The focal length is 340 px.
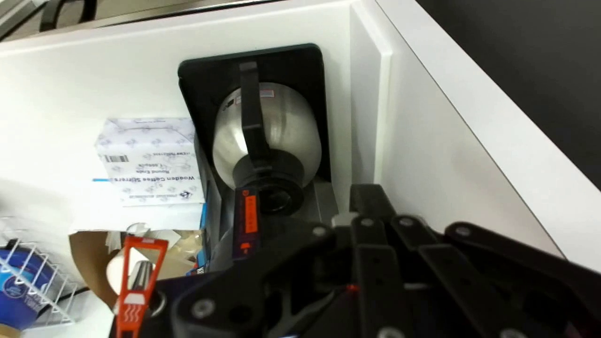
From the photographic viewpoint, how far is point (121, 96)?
540 mm

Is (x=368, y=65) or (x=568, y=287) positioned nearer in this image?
(x=568, y=287)

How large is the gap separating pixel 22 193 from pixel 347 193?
2.134 ft

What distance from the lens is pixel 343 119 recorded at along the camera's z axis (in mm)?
626

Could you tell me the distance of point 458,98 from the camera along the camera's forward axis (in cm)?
25.7

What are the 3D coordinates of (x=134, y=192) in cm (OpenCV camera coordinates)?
(-29.4, 3.9, 60.2)

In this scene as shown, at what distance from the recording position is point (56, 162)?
0.619 metres

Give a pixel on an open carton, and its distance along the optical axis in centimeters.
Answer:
(89, 257), 70.1 centimeters

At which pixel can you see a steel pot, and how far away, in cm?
(291, 122), 50.1 cm

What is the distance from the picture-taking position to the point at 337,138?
2.149 ft

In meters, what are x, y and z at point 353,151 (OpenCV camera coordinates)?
(0.096, -0.036, 0.663)

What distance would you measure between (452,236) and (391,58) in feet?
0.982

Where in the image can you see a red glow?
[351, 287]

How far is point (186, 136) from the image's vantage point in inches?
21.62

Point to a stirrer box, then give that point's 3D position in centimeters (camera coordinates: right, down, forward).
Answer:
[153,162], at (-24.1, -1.3, 55.4)

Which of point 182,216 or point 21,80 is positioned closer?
point 21,80

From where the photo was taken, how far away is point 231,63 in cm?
50.9

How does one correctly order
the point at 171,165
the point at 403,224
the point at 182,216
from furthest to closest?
the point at 182,216 > the point at 171,165 > the point at 403,224

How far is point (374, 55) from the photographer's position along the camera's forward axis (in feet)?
1.329

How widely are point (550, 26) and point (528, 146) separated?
1.216 feet

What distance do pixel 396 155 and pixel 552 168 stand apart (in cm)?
22.6
